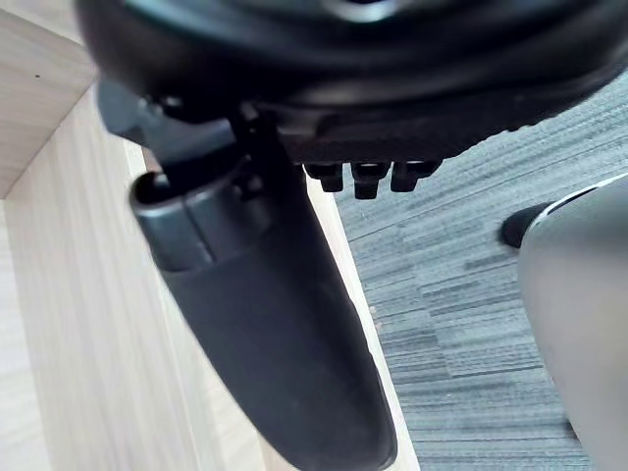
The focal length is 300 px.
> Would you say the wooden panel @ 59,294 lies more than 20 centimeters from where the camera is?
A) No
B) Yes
B
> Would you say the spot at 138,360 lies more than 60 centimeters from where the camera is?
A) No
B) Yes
A
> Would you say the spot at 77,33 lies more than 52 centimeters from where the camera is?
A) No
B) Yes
A
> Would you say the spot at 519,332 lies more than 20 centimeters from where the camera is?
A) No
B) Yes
B
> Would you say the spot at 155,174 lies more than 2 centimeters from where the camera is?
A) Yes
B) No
A
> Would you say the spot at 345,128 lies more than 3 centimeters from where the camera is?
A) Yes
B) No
A
